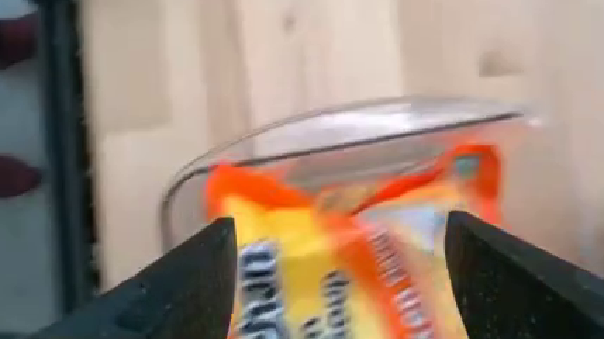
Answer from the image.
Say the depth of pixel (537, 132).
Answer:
~27.3 cm
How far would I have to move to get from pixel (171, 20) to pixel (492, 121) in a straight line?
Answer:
~20.4 cm
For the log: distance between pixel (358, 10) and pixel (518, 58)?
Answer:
~10.1 cm
